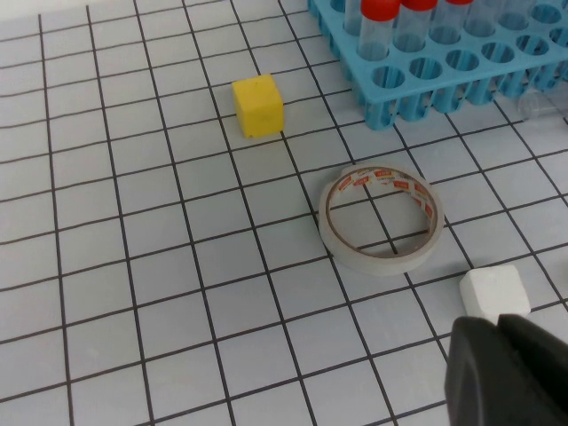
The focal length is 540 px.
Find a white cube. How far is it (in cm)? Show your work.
Position in the image: (494, 289)
Edges: (463, 301), (523, 286)
Apparent size = √((523 − 463)² + (301 − 286)²) = 62 px
Real size ≈ 4.1 cm
Distance = focal length × real size ÷ apparent size = 540 × 4.1 ÷ 62 = 35.7 cm
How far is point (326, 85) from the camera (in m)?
0.518
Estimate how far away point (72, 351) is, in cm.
36.8
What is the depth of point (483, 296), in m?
0.371
